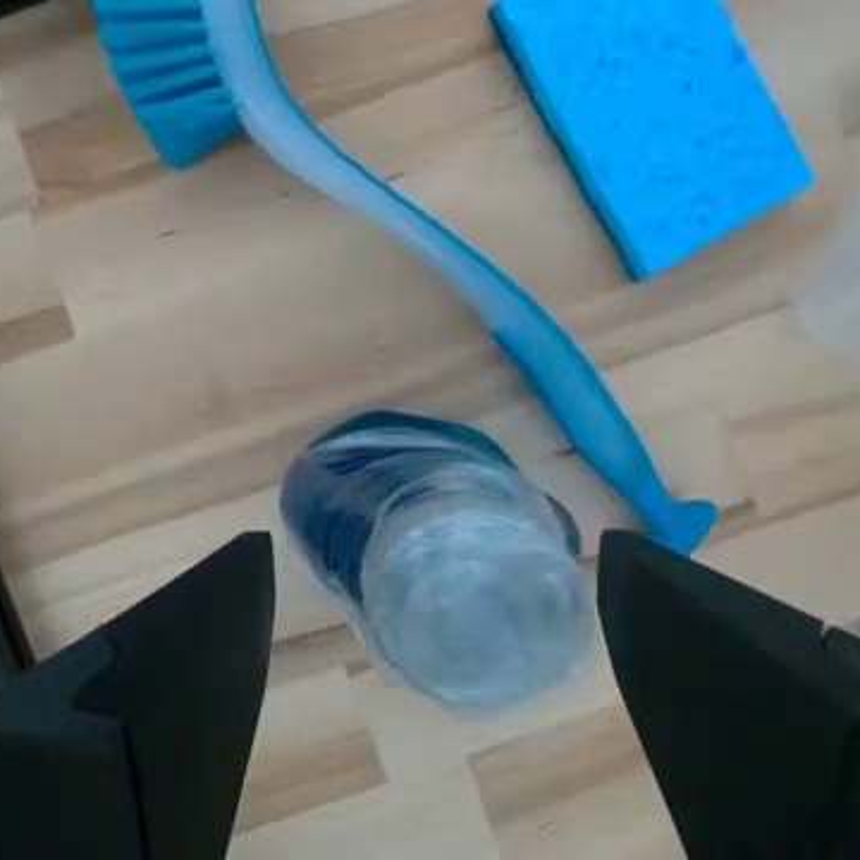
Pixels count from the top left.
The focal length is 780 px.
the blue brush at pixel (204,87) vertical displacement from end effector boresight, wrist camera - 7.6 cm up
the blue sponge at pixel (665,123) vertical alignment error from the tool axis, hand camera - 6.6 cm up
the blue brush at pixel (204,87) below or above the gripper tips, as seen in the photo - above
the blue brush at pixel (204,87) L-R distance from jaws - 6.2 cm left
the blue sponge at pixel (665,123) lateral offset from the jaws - 8.3 cm right
